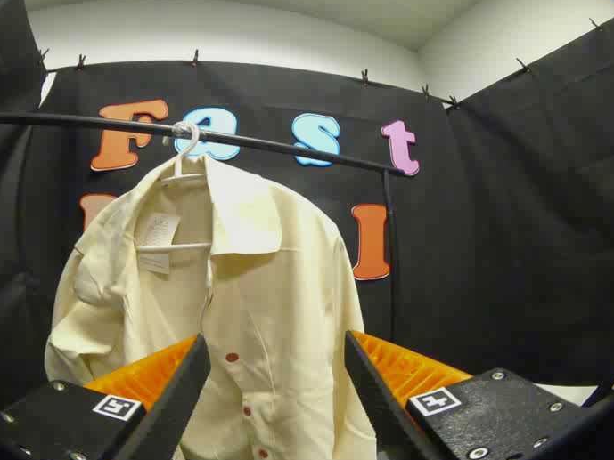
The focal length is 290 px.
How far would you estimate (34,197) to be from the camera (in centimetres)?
63.4

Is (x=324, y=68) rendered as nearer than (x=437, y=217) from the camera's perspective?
No

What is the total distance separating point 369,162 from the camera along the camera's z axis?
0.554 m

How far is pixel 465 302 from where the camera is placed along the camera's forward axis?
1.184m

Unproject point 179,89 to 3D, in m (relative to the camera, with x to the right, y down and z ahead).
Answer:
(-0.509, -0.648, 0.944)

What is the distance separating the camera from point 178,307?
36.5 centimetres

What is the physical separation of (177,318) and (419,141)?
131.4 cm

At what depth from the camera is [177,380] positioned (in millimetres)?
98

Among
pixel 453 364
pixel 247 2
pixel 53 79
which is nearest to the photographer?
pixel 53 79

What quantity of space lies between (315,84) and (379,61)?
1493mm

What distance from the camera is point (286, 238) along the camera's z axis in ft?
0.985

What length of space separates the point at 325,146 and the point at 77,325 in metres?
1.048

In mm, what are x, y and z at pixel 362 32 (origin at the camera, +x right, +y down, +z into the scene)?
(634, -2167, 2138)

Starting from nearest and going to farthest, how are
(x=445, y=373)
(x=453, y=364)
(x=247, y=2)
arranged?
1. (x=445, y=373)
2. (x=453, y=364)
3. (x=247, y=2)

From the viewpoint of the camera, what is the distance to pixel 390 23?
6.399 feet

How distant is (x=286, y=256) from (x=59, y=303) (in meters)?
0.355

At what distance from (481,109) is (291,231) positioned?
1.543m

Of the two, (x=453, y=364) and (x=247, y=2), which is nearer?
(x=453, y=364)

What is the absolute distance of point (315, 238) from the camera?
0.295 metres

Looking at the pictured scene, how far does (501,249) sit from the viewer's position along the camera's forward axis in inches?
44.27

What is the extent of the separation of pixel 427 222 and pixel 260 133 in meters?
0.827

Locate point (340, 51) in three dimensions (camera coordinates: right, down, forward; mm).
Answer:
(350, -1717, 1987)

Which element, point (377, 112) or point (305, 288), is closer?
point (305, 288)
